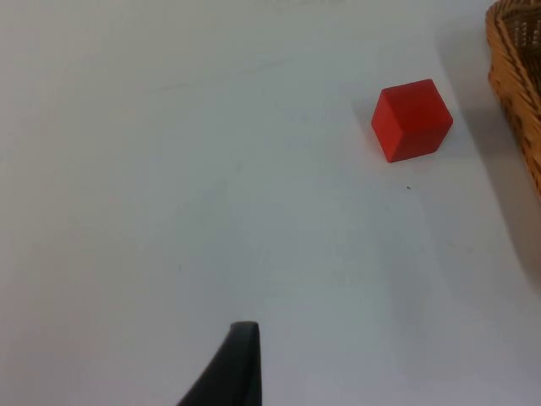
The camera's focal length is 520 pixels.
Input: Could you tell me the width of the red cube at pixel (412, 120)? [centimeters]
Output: 6.8 centimeters
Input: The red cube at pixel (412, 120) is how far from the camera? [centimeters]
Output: 43.7 centimeters
